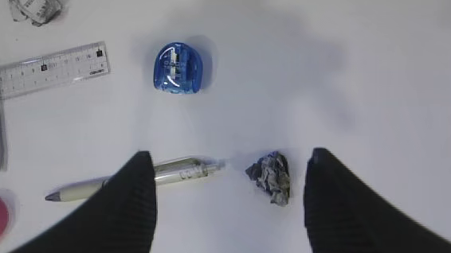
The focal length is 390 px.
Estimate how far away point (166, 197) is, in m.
0.311
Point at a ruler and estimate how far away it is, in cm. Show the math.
Pixel: (74, 65)
Edges: (35, 57), (43, 89)
Apparent size = √((43 − 35)² + (89 − 57)²) = 33 px
True size ≈ 2.9 cm
Distance = focal length × true size ÷ apparent size = 390 × 2.9 ÷ 33 = 34.3 cm
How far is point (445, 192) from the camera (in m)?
0.271
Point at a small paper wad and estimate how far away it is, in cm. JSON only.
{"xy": [32, 1], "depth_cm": 32.9}
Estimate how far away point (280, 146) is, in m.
0.297
